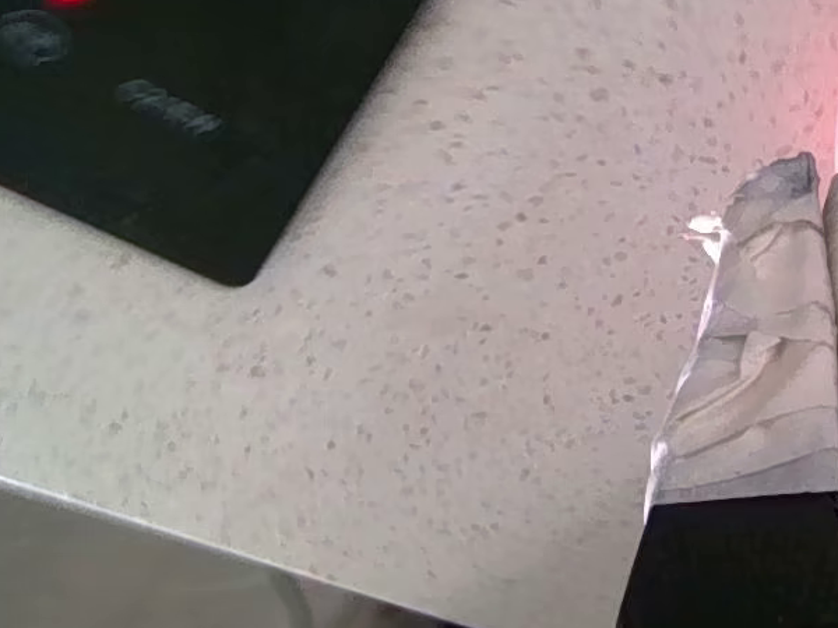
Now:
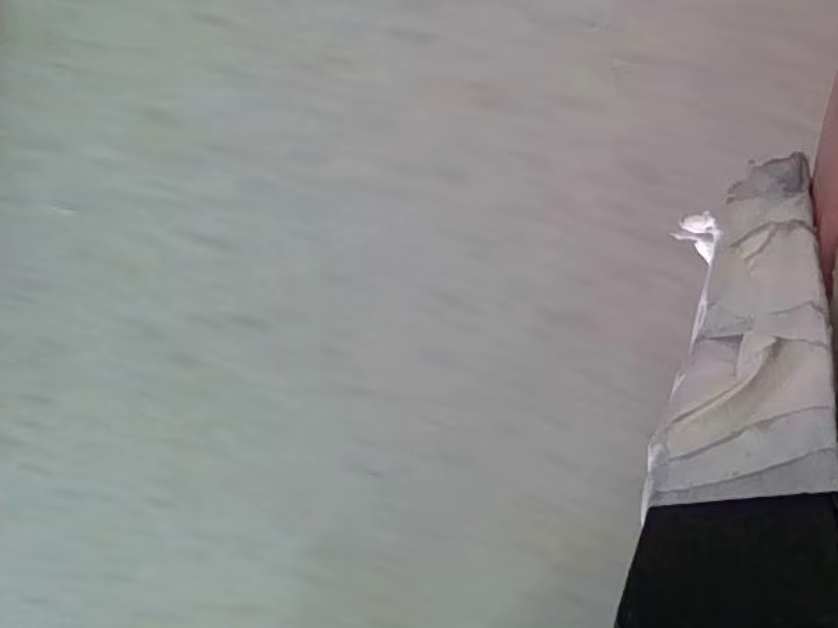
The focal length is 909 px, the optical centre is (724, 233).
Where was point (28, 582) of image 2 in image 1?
[399, 260]
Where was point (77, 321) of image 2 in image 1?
[544, 39]
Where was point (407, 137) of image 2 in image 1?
out of view
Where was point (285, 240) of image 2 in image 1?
[725, 19]
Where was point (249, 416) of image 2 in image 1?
[630, 164]
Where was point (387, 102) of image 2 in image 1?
out of view
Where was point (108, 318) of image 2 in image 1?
[566, 44]
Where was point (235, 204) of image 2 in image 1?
out of view
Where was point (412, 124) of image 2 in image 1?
out of view
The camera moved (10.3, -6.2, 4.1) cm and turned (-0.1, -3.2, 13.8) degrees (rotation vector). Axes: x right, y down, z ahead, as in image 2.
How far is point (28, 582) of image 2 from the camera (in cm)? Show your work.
Match in image 1: (399, 260)
Lens distortion: too large to triangulate
Depth ≈ 23.0 cm
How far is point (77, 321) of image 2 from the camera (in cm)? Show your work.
Match in image 1: (544, 39)
Lens distortion: too large to triangulate
Depth ≈ 20.7 cm
